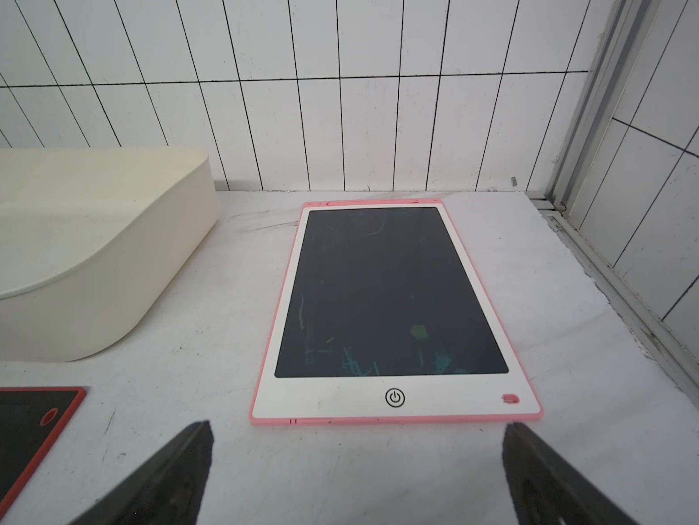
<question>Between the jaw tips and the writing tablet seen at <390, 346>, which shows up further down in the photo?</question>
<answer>The jaw tips.</answer>
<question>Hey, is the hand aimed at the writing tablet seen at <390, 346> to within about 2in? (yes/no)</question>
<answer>No</answer>
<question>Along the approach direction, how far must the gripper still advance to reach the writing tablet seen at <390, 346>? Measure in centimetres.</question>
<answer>Approximately 11.9cm.</answer>
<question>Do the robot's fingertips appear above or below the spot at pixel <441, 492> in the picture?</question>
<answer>Above.</answer>
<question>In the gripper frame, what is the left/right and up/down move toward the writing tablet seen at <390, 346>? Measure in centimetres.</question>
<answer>Right: 2.5cm and down: 6.6cm.</answer>
